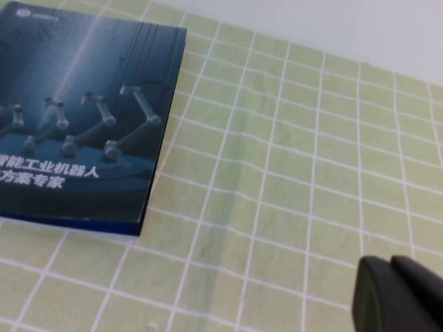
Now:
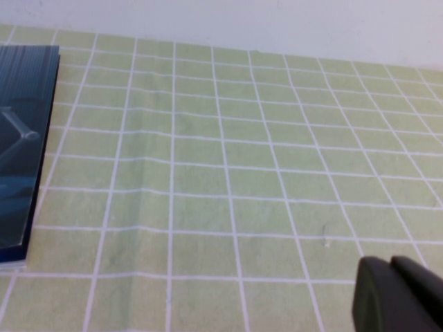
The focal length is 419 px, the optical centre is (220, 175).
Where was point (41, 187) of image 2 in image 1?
[156, 171]
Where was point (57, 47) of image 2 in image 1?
[185, 30]
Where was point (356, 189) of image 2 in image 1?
[430, 234]
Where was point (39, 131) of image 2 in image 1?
[162, 117]
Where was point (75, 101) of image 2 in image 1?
[192, 92]
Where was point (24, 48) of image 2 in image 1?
[157, 27]
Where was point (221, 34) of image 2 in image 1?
[336, 42]
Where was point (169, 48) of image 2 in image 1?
[283, 47]
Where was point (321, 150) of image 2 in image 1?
[407, 187]
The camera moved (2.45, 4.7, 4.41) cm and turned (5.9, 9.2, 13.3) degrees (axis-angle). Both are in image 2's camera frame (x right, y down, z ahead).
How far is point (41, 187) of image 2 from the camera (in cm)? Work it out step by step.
Match in image 1: (156, 171)
Lens distortion: small
Corrected for the turn = (156, 171) rotated by (-5.9, -9.2, -13.3) degrees = (91, 238)
Disparity in y = 238 - 187 = 51 px
Pixels from centre = 238 - 175 = 63 px
Depth = (focal length * move down - pixels from centre * move ahead) / disparity = (419 * 4.7 - 63 * 4.41) / 51 = (1969.3 - 277.83) / 51 = 1691.47 / 51 = 33.2 cm
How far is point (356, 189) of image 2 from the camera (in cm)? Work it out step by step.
Match in image 1: (430, 234)
Lens distortion: small
Corrected for the turn = (430, 234) rotated by (-5.9, -9.2, -13.3) degrees = (366, 233)
Disparity in y = 233 - 189 = 44 px
Pixels from centre = 233 - 175 = 58 px
Depth = (focal length * move down - pixels from centre * move ahead) / disparity = (419 * 4.7 - 58 * 4.41) / 44 = (1969.3 - 255.78) / 44 = 1713.52 / 44 = 38.9 cm
